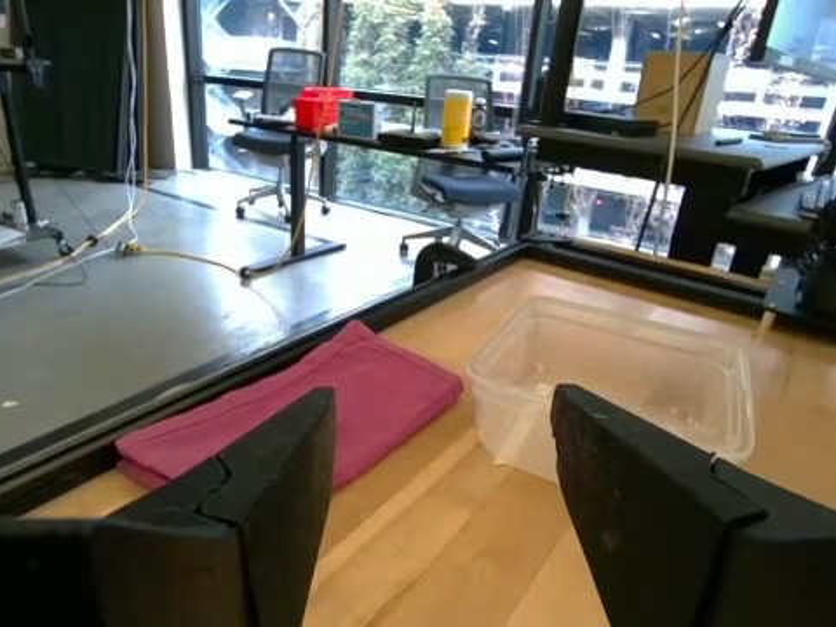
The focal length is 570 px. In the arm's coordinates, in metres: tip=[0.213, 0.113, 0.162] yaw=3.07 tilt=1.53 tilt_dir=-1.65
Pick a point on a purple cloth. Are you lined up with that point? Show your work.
Purple cloth: pixel (394, 391)
Where the gripper would land if lowered vertically: below the image
Error right in the image: about 0.006 m
Error up in the image: about 0.284 m
Image right, in the arm's axes = (cos(yaw), sin(yaw)) = (cos(3.07), sin(3.07)) = (-0.997, 0.072)
Image up, in the arm's axes = (-sin(yaw), cos(yaw)) = (-0.072, -0.997)
Move = error right * image right + error up * image up = 0.006 * (-0.997, 0.072) + 0.284 * (-0.072, -0.997) = (-0.026, -0.283) m
New position = tip + move = (0.213, 0.113) + (-0.026, -0.283) = (0.187, -0.170) m
Distance to move = sqrt((-0.026)^2 + (-0.283)^2) = 0.284 m
Lined up (within 0.02 m)? 0.284 >= 0.02, so no
